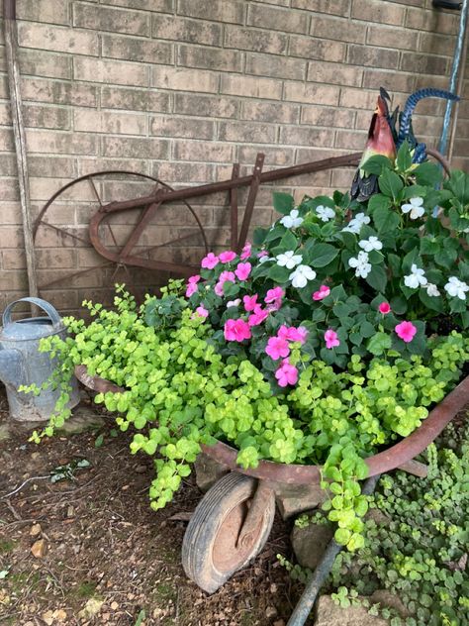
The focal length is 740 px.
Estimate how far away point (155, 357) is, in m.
1.44
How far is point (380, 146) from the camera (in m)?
1.49
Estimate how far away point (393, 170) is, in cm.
141.9
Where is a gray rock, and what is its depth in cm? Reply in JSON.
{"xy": [343, 615], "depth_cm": 137.2}
